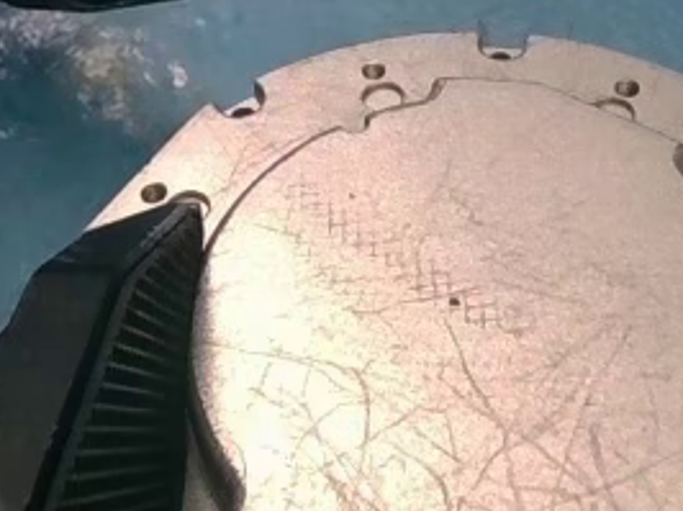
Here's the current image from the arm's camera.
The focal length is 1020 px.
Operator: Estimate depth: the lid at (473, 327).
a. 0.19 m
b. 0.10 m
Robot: b
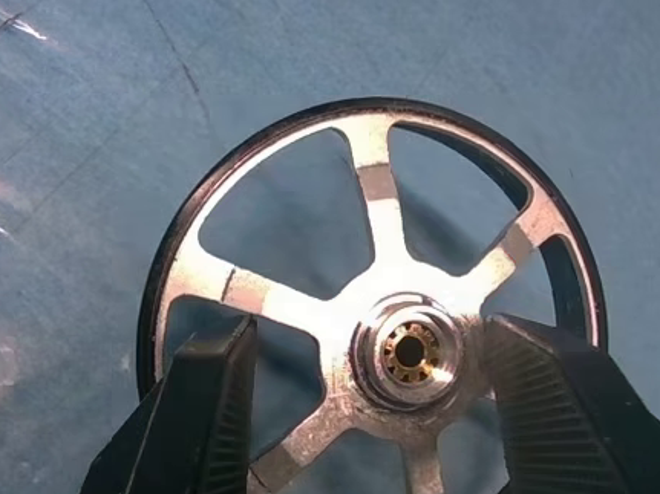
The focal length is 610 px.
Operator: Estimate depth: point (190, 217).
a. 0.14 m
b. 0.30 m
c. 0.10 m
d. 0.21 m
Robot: c
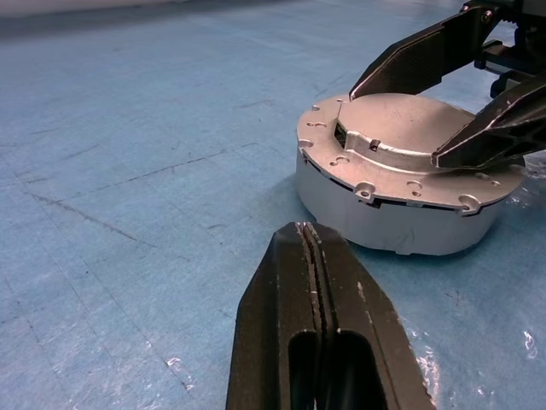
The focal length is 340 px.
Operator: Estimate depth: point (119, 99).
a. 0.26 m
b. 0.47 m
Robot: a
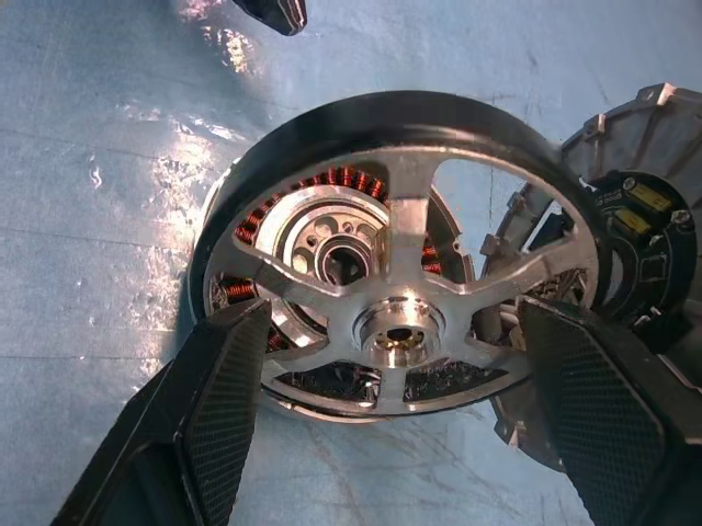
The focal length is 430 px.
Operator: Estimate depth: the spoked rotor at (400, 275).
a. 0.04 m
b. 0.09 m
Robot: b
